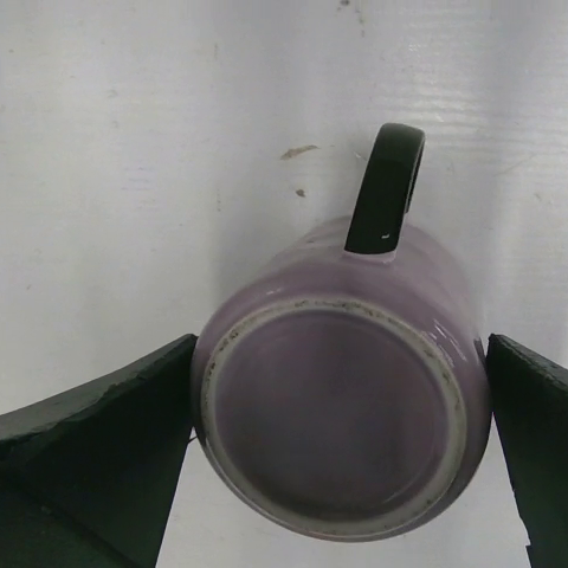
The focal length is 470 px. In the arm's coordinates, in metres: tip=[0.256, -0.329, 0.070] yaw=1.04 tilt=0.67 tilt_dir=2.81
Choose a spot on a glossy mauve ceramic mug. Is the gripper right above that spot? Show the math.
Glossy mauve ceramic mug: at (335, 426)
Where the gripper would land: (347, 344)
Error right in the picture ≈ 0.003 m
Error up in the picture ≈ -0.007 m
Picture right, in the arm's axes = (cos(yaw), sin(yaw)) = (cos(1.04), sin(1.04)) = (0.506, 0.862)
Picture up, in the arm's axes = (-sin(yaw), cos(yaw)) = (-0.862, 0.506)
Move = error right × picture right + error up × picture up = 0.003 × (0.506, 0.862) + (-0.007) × (-0.862, 0.506) = (0.008, -0.001) m
Target = tip + move = (0.256, -0.329) + (0.008, -0.001) = (0.264, -0.330) m
Distance to move = √(0.008² + (-0.001)²) = 0.008 m
Lined up (within 0.02 m)? 0.008 < 0.02, so yes
